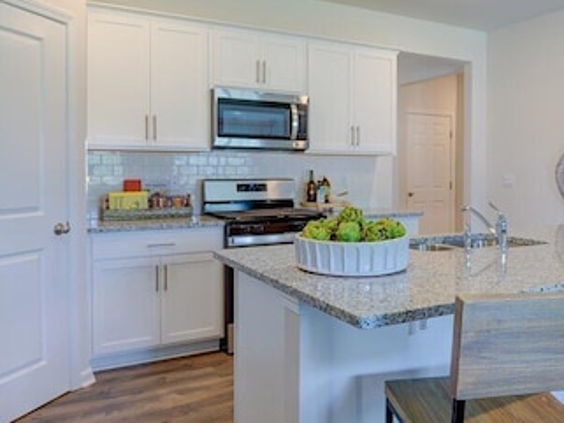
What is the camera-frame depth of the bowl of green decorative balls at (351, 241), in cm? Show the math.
Opposite edges: (293, 241), (409, 241)
Real size across the line of sight ~ 36.8 cm
Size in pixels = 409 - 293 = 116 px
Focal length ~ 510 px
Distance = focal length * real size / size in pixels = 510 * 36.8 / 116 = 161.8 cm
